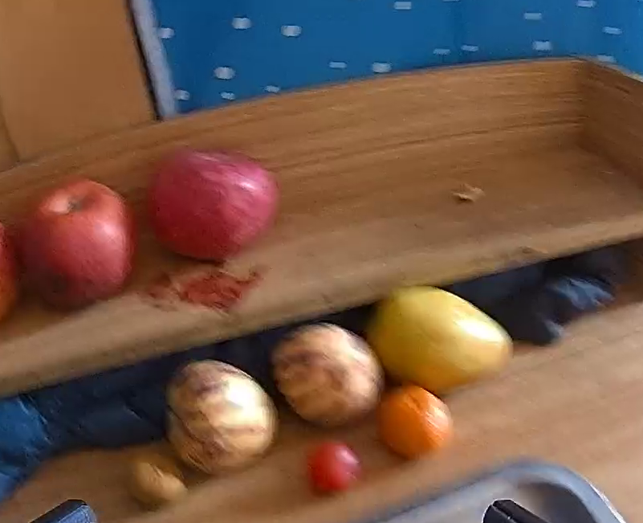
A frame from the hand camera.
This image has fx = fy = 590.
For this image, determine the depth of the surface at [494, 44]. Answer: 386 millimeters
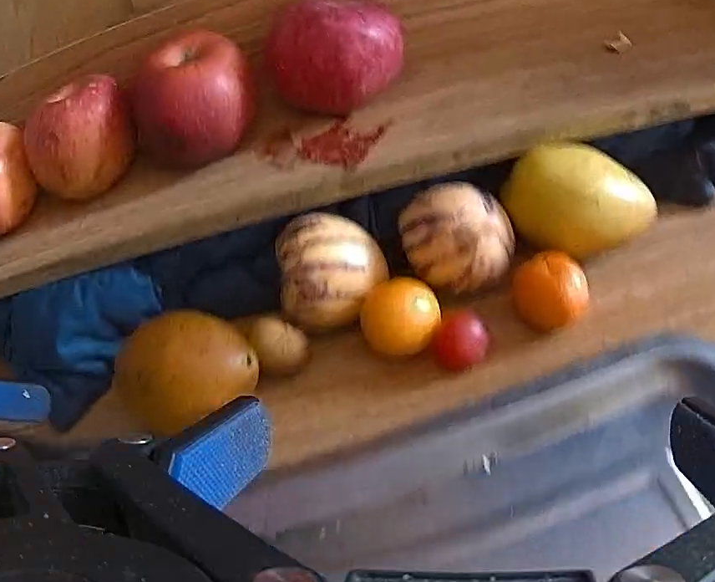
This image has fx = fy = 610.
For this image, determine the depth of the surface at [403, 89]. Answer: 316 millimeters
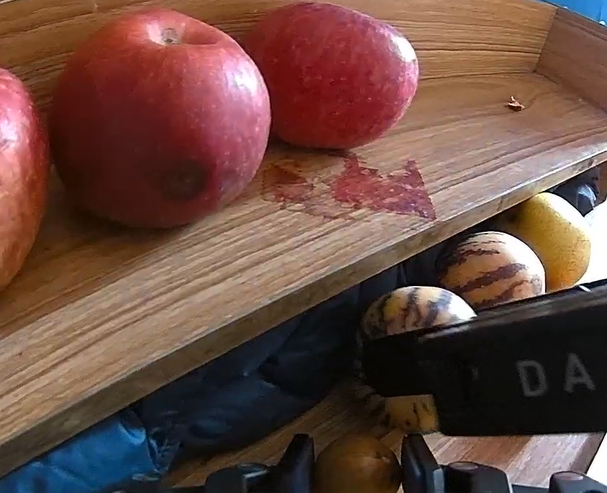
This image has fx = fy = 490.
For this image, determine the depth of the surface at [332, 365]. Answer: 180 millimeters
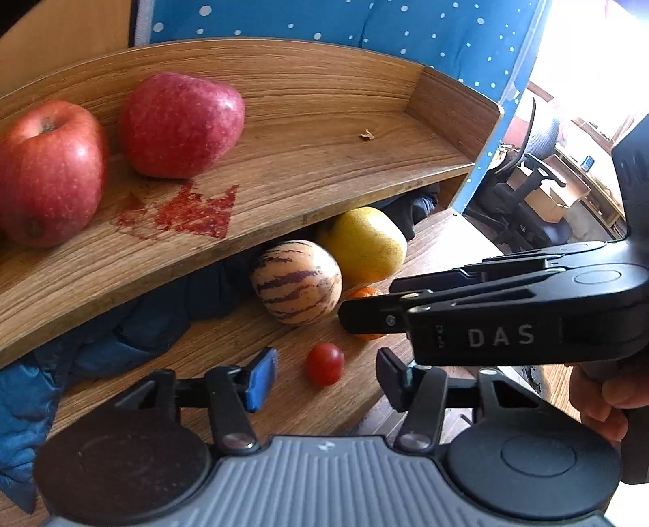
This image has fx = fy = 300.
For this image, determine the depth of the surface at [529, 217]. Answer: 1149 millimeters
